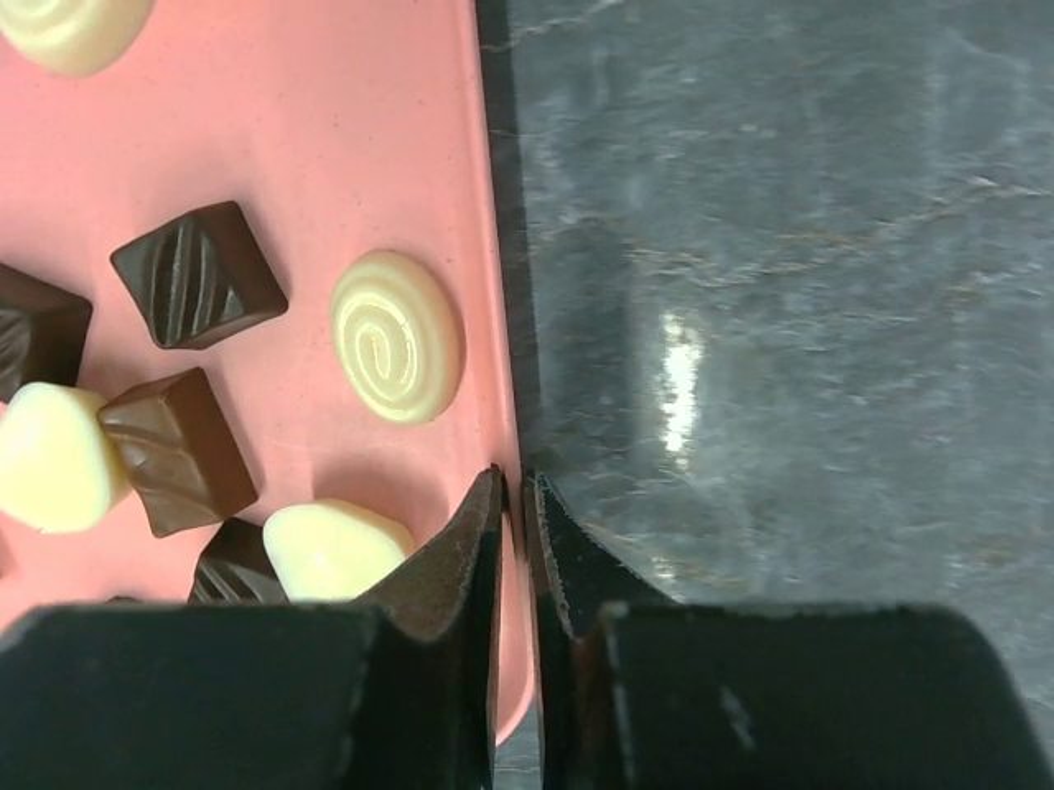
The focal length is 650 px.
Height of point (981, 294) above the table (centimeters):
0.0
